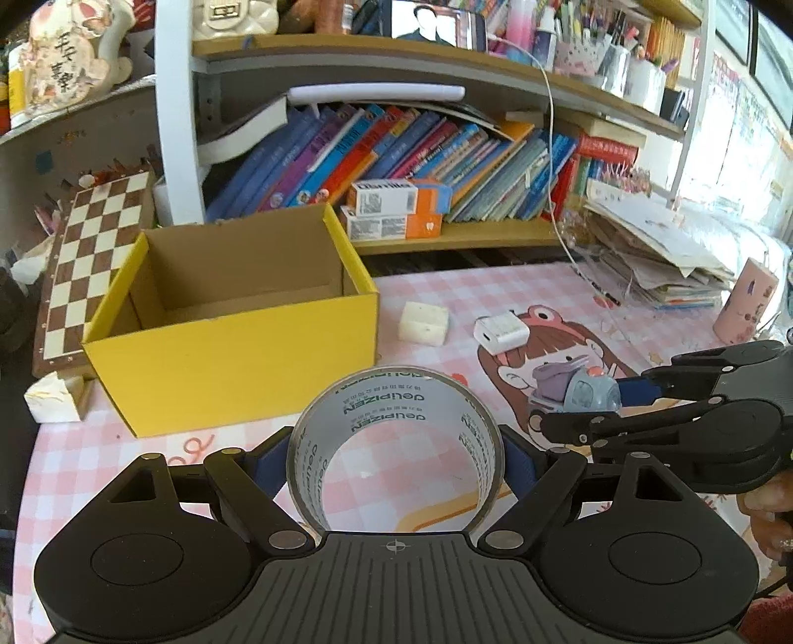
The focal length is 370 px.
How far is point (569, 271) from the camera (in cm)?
59.6
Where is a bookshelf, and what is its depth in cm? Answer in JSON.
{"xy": [397, 149], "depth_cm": 49.5}
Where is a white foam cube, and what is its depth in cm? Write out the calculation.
Location: (424, 322)
Edges: (399, 320), (448, 328)
Size in pixels = √((448 − 399)² + (328 − 320)²) = 50 px
Actual size ≈ 5.3 cm
Distance from the camera = focal length × actual size ÷ size in pixels = 370 × 5.3 ÷ 50 = 39.2 cm
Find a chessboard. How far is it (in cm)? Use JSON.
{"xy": [94, 258], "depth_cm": 32.2}
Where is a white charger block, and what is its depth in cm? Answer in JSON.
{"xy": [501, 335], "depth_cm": 39.7}
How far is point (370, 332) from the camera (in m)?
0.292
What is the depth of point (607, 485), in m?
0.081
